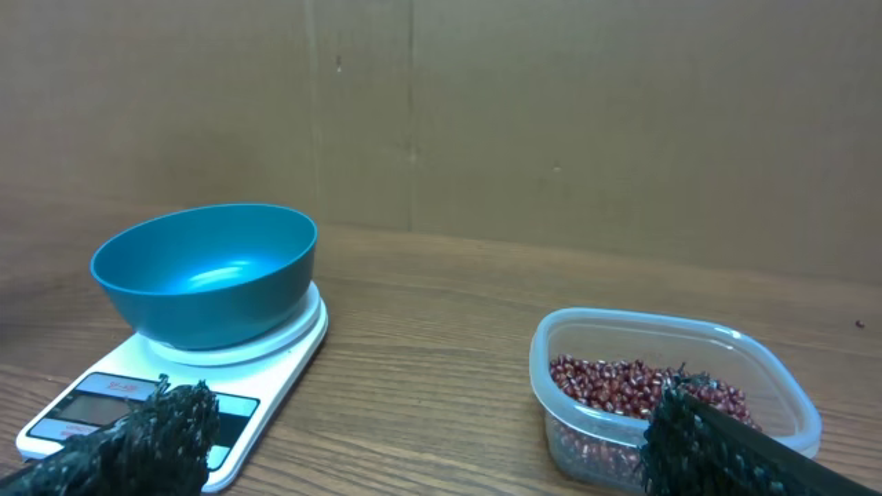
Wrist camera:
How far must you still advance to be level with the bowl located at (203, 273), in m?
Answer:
0.302 meters along the approach axis.
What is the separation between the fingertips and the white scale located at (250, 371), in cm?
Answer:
Roughly 29.1 centimeters.
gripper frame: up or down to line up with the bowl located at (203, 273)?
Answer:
It's down in the gripper's frame.
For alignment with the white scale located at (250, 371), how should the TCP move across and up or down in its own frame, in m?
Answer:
Go 0.144 meters left and 0.158 meters down.
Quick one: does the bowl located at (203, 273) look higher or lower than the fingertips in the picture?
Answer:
In the picture, the bowl located at (203, 273) appears higher than the fingertips.
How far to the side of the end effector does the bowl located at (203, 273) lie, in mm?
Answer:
I'd say 225 millimeters left.
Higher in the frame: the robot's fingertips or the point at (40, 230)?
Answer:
In the frame, the point at (40, 230) appears higher than the robot's fingertips.
